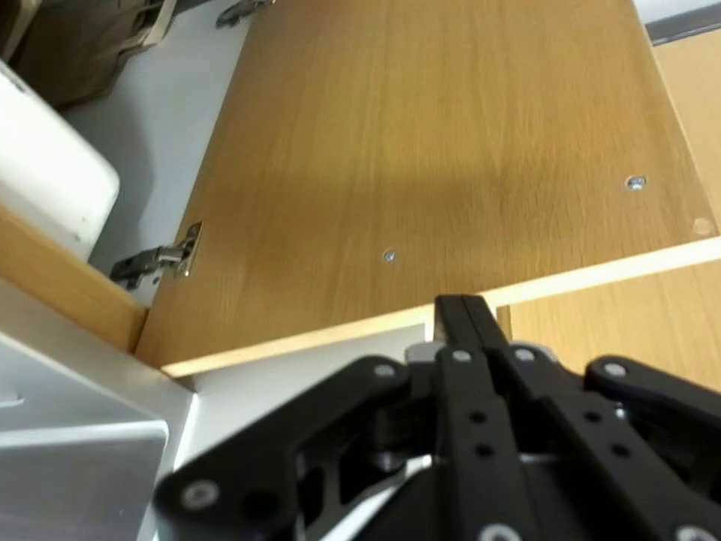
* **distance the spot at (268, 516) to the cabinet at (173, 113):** 761 mm
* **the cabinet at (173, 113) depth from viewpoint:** 761 mm
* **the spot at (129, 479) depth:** 477 mm
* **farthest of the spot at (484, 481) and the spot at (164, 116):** the spot at (164, 116)
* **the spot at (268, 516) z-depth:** 87 mm
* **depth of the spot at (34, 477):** 511 mm
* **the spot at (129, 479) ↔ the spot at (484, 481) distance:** 477 mm
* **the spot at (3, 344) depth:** 375 mm
